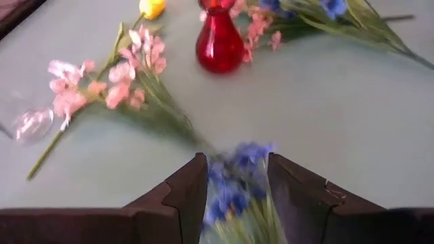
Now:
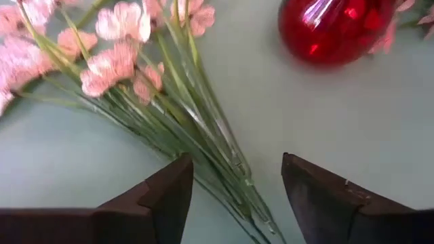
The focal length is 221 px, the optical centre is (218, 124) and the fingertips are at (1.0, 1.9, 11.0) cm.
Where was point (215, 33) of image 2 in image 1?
[168, 69]
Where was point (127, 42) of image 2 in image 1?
[124, 81]
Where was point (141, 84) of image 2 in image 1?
[134, 99]
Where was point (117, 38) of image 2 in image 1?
[119, 80]
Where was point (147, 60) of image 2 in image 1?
[136, 88]
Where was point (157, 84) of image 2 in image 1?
[142, 98]
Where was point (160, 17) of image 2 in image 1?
[138, 66]
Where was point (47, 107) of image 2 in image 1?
[88, 120]
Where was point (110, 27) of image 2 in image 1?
[115, 75]
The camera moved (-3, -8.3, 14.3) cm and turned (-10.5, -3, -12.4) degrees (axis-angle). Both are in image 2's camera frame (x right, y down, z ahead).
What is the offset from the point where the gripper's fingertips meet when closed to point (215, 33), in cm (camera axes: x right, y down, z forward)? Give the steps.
Same point in image 1: (168, 69)
Lens distortion: small
Without the rotation = (168, 69) rotated by (10.5, 3, 12.4) degrees = (195, 15)
Disparity in x = 195 - 215 = -20 px
Pixels from centre = 195 - 218 = -23 px
Depth = (focal length * move right - pixels from centre * move ahead) / disparity = (221 * (-3) - (-23) * 14.3) / (-20) = (-663 - (-328.9)) / (-20) = -334.1 / (-20) = 16.7 cm
Right of the camera = (x - centre x) * depth / focal length = (215 - 218) * 16.7 / 221 = -0.2 cm
Down from the camera = (y - centre y) * depth / focal length = (33 - 124) * 16.7 / 221 = -6.9 cm
From the fingertips = (right, down, depth) - fingertips = (-0.2, -6.9, 16.7) - (1.0, 1.9, 11.0) = (-1.2, -8.8, 5.7) cm
Between the fingers? no
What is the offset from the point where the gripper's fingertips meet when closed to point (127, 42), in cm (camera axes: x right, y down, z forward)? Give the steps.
Same point in image 1: (124, 81)
Lens distortion: small
Without the rotation = (124, 81) rotated by (10.5, 3, 12.4) degrees = (148, 19)
Disparity in y = 19 - 42 = -23 px
Pixels from centre = 19 - 124 = -105 px
Depth = (focal length * move down - pixels from centre * move ahead) / disparity = (221 * (-8.3) - (-105) * 14.3) / (-23) = (-1834.3 - (-1501.5)) / (-23) = -332.8 / (-23) = 14.5 cm
Right of the camera = (x - centre x) * depth / focal length = (127 - 218) * 14.5 / 221 = -6.0 cm
Down from the camera = (y - centre y) * depth / focal length = (42 - 124) * 14.5 / 221 = -5.4 cm
From the fingertips = (right, down, depth) - fingertips = (-6.0, -5.4, 14.5) - (1.0, 1.9, 11.0) = (-7.0, -7.3, 3.5) cm
Between the fingers? no
